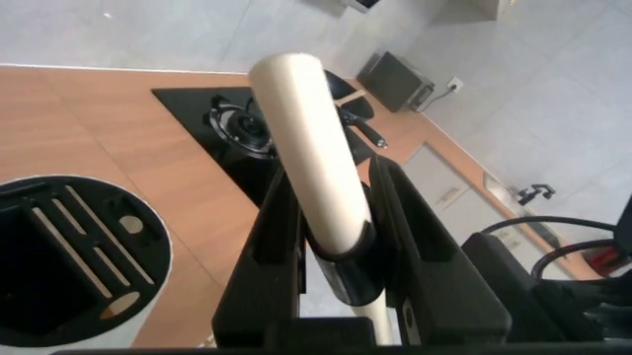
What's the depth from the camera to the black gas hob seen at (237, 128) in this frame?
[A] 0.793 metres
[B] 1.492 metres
A
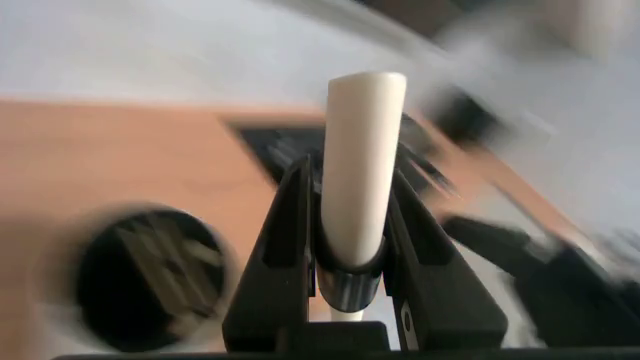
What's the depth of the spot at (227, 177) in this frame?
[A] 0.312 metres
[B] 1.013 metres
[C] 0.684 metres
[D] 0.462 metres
C
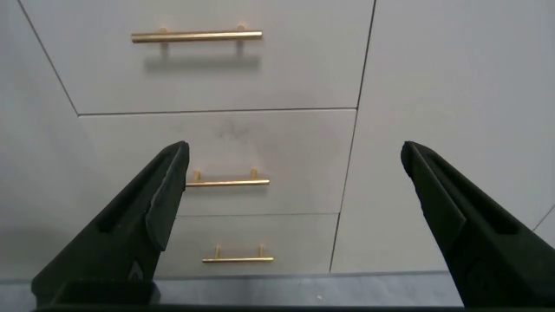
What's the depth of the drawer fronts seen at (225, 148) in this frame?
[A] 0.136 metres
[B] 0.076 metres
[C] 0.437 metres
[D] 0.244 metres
C
